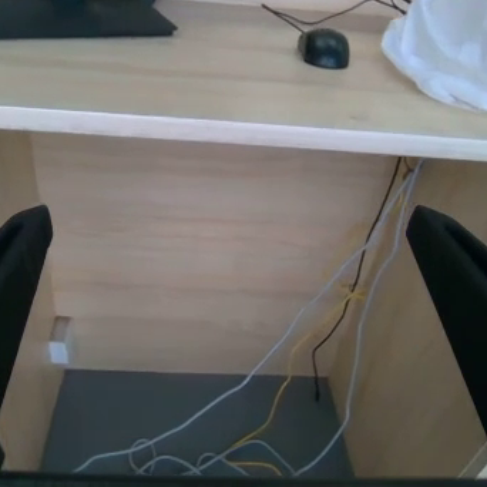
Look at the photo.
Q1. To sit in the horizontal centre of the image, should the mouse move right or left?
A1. left

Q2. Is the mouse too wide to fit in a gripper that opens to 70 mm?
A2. no

